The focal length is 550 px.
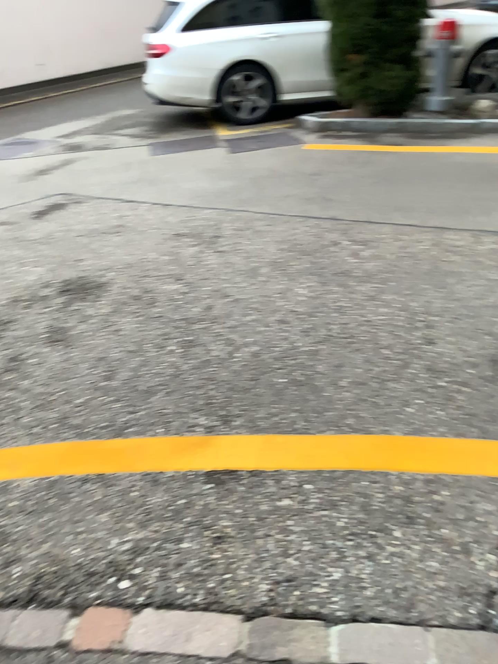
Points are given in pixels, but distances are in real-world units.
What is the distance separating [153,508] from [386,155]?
12.7ft

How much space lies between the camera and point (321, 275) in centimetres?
285

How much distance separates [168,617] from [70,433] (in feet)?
2.78

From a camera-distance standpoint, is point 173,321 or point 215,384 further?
point 173,321

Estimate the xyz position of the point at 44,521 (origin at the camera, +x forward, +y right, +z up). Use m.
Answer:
(1.66, -0.62, -0.60)

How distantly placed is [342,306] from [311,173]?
2154 mm

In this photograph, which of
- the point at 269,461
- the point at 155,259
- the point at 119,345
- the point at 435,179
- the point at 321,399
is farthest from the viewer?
the point at 435,179

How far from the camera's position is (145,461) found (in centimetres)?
183

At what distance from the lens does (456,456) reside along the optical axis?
172 centimetres

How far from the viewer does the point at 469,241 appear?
3010mm

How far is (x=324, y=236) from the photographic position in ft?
10.8

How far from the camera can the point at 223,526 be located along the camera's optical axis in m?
1.59

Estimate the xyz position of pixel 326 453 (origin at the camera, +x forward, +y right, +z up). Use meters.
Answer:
(1.78, 0.26, -0.42)

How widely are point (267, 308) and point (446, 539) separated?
1388 mm

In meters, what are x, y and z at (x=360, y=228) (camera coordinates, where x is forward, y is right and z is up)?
(3.32, 0.68, 0.59)

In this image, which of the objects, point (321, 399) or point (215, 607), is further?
point (321, 399)

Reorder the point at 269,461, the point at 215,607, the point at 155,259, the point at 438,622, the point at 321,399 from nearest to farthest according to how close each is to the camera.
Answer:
the point at 438,622, the point at 215,607, the point at 269,461, the point at 321,399, the point at 155,259

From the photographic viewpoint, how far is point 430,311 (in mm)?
2445

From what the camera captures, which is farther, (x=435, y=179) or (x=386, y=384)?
(x=435, y=179)

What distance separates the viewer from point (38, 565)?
1.53 metres

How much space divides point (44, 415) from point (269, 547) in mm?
1063

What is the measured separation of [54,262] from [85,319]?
88 cm

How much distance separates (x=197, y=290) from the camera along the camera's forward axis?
112 inches
